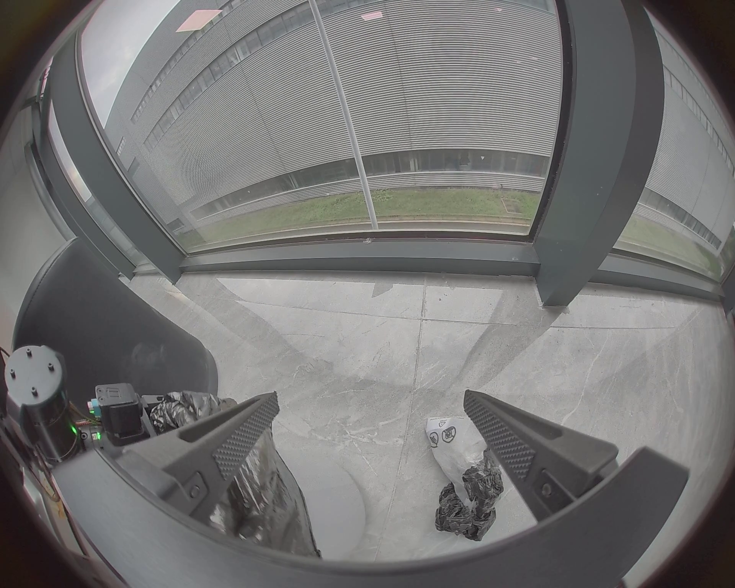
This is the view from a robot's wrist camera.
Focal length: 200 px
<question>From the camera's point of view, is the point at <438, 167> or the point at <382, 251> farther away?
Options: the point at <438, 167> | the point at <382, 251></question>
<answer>the point at <382, 251></answer>
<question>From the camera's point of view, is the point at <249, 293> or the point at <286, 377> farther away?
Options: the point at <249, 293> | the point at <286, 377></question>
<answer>the point at <249, 293></answer>
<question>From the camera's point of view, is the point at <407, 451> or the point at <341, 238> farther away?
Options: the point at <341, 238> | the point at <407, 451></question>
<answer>the point at <341, 238></answer>
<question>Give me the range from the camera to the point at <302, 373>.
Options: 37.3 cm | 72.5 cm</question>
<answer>37.3 cm</answer>
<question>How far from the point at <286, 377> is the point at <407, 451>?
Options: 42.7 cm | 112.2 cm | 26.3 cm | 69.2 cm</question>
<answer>26.3 cm</answer>
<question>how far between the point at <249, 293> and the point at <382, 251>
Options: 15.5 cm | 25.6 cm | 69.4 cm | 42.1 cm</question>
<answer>42.1 cm</answer>
